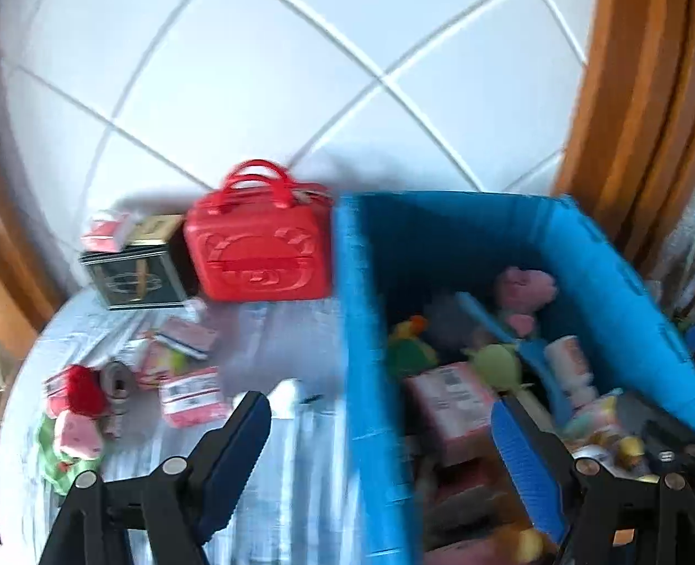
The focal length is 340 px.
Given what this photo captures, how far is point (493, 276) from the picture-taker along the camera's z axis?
604 mm

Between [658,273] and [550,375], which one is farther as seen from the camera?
[658,273]

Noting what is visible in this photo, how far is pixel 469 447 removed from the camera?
0.31m

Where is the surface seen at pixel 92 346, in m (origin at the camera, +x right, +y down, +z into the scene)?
(-0.642, 0.143, 0.658)

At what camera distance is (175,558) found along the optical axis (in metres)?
0.04

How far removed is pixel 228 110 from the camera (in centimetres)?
60.1

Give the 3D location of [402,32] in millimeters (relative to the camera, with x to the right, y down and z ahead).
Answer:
(92, -481, 514)

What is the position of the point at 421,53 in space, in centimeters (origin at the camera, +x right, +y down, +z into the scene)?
(13.3, -45.3, 54.3)

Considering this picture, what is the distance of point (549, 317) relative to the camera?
54.2cm

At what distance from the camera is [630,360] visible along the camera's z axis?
340 mm

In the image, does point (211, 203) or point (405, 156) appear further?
point (405, 156)

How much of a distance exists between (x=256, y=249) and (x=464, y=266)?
1.267 feet

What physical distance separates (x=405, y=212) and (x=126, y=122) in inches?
25.09

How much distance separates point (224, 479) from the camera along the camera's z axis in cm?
7.5

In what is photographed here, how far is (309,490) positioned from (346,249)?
14.36 inches

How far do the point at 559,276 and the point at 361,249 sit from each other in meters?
0.38

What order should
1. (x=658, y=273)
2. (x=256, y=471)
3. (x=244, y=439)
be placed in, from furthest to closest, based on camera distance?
(x=658, y=273)
(x=256, y=471)
(x=244, y=439)

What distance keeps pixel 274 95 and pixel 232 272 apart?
36.7 cm

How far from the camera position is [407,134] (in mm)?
668

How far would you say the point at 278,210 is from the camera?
0.60 meters

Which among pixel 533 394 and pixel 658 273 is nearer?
pixel 533 394

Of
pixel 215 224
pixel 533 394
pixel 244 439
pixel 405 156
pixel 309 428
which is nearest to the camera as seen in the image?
pixel 244 439

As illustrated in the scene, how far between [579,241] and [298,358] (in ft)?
1.81
